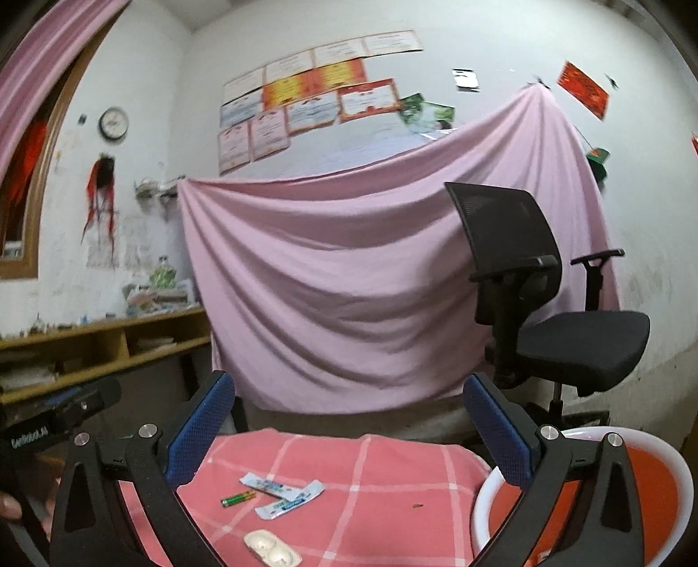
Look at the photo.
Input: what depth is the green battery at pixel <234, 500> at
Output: approximately 209 millimeters
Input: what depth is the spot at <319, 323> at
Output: approximately 1033 millimeters
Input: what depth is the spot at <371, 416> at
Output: approximately 1058 millimeters
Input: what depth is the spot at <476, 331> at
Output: approximately 914 millimeters
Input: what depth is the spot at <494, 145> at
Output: approximately 910 millimeters
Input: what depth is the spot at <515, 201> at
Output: approximately 830 millimeters
